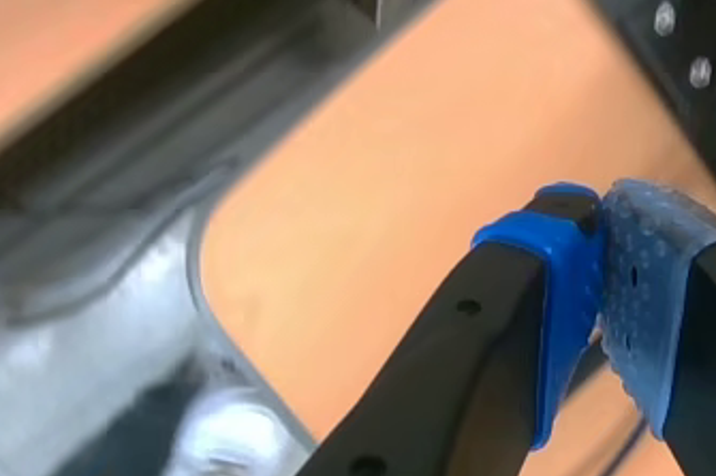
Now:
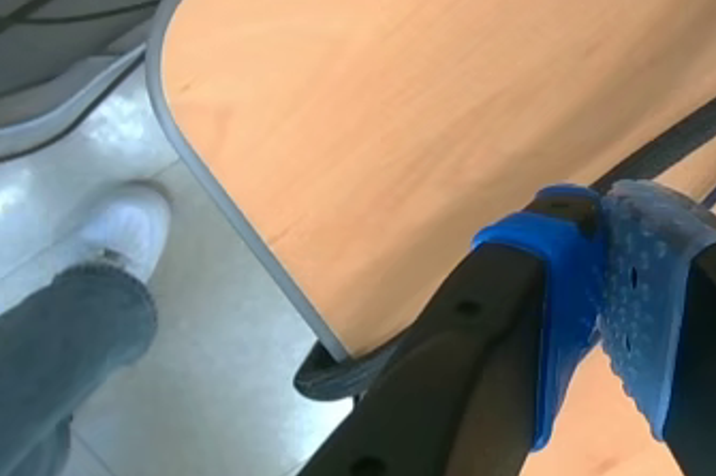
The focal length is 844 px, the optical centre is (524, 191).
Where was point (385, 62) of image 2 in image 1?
[394, 250]
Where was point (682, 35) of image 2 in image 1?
hidden
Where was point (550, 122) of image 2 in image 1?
hidden
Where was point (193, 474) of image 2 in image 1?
out of view
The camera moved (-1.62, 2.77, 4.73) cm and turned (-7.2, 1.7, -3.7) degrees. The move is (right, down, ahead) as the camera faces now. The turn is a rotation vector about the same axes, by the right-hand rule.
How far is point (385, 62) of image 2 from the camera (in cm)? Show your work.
Same point in image 1: (394, 250)
Lens distortion: small
Without the rotation = (394, 250) rotated by (7.2, -1.7, 3.7) degrees = (368, 135)
Parallax in y = 135 - 62 = 73 px
Pixels from centre = 135 - 191 = -56 px
Depth = (focal length * move down - pixels from centre * move ahead) / parallax = (844 * 2.77 - (-56) * 4.73) / 73 = (2337.88 - (-264.88)) / 73 = 2602.76 / 73 = 35.7 cm
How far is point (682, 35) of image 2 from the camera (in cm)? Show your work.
Same point in image 1: hidden, so can't triangulate
Depth by eye ≈ 36.8 cm
